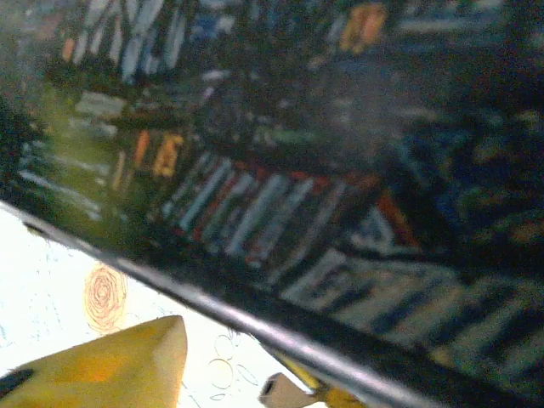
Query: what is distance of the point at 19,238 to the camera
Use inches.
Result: approximately 8.7 in
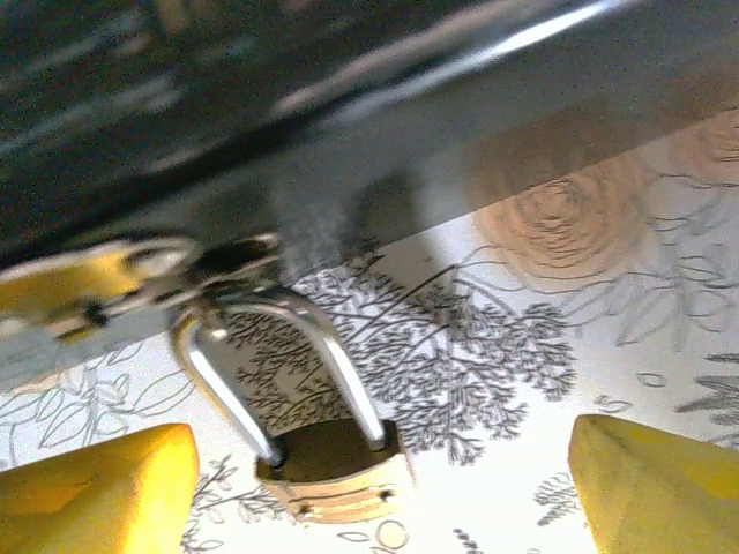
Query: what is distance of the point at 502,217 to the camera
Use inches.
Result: approximately 4.3 in
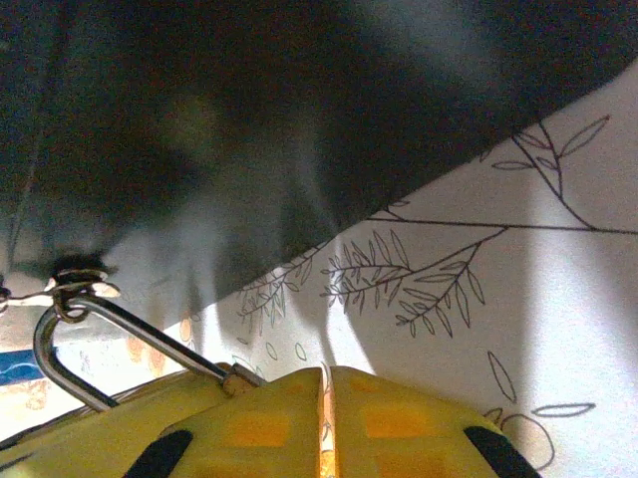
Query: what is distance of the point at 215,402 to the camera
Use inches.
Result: approximately 3.6 in
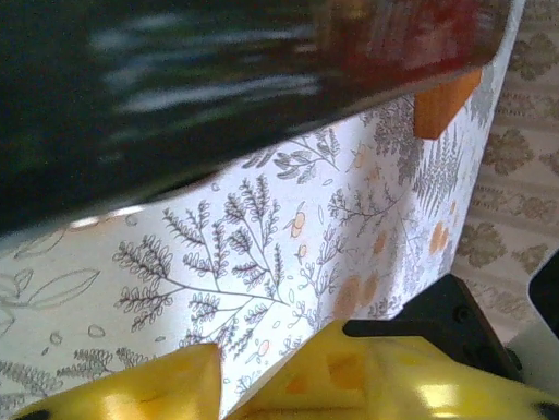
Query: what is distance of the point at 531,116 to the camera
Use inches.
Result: approximately 23.6 in
